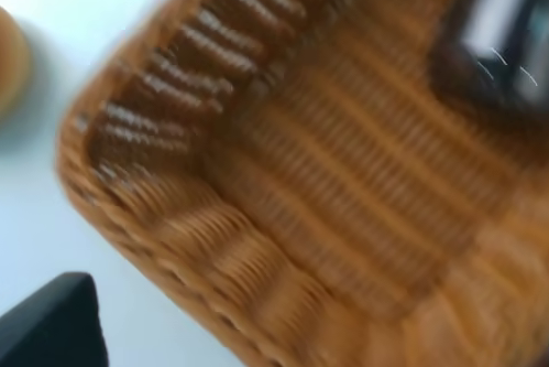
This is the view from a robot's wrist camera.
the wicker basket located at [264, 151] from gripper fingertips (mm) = 188
